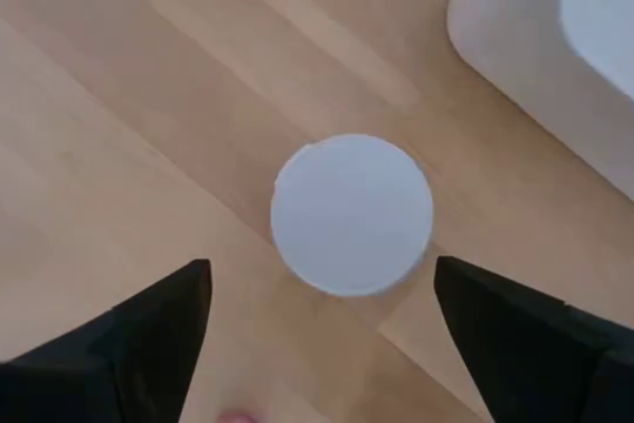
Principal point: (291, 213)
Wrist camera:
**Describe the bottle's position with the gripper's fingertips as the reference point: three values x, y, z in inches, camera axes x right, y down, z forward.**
[0.3, -0.7, -0.2]

